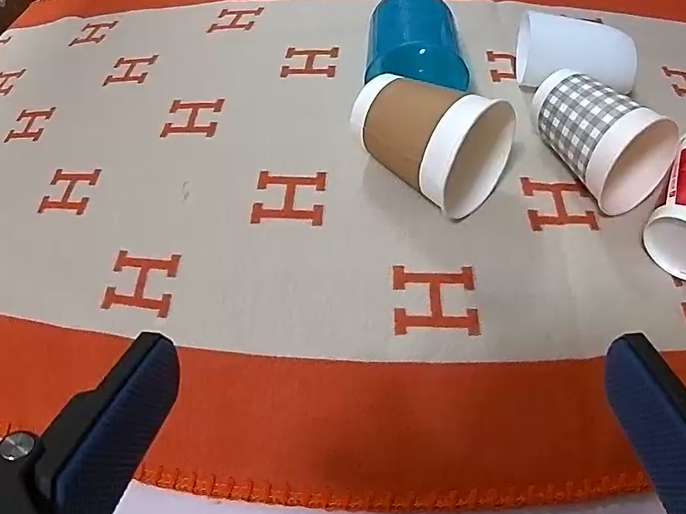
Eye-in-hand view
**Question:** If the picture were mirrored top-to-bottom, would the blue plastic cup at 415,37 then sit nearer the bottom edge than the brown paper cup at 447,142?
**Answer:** yes

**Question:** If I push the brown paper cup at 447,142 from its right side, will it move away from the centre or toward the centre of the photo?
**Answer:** toward the centre

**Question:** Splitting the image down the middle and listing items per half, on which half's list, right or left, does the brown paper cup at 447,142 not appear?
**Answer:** left

